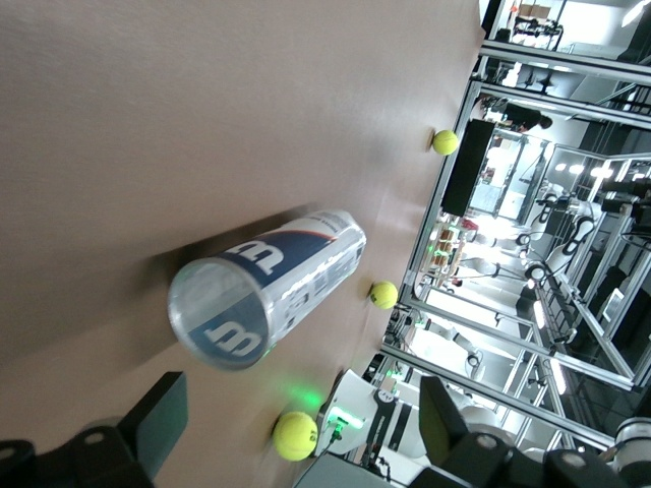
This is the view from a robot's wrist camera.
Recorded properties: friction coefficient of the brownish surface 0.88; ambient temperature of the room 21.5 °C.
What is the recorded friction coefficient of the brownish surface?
The recorded friction coefficient of the brownish surface is 0.88.

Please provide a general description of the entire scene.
The image appears rotated, with a flat, brownish surface on which a white and blue cylindrical container and several yellow-green balls rest. Dark gripper fingers are visible along the bottom edge. Behind the surface is a workspace with metal framing, robotic arms and bright lights.

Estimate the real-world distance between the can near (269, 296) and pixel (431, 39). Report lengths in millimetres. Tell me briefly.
My estimate is 627 millimetres.

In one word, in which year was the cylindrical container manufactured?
Unknown

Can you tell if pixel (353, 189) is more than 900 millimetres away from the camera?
no

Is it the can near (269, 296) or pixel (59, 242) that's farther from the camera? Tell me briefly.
The can near (269, 296) is further away.

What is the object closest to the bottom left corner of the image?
It is a black gripper finger.

